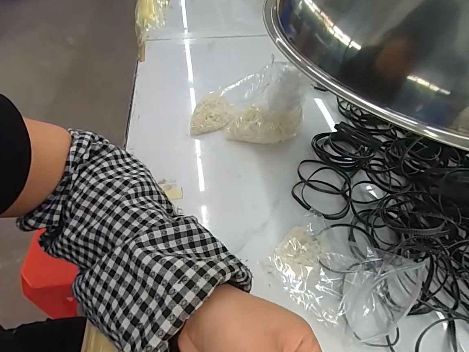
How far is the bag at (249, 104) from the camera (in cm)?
36.6
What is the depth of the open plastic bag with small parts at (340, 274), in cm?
25.8
